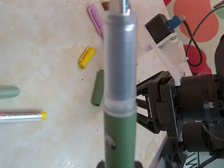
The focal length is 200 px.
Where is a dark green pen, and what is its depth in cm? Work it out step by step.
Location: (119, 129)
Edge pixels: (104, 94), (136, 94)
Size in pixels = 136 - 104 = 32 px
Physical size: about 1.1 cm
Distance from the camera = focal length * physical size / size in pixels = 200 * 1.1 / 32 = 6.9 cm
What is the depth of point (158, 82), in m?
0.26
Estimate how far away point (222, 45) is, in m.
0.19
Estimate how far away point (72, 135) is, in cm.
27.7
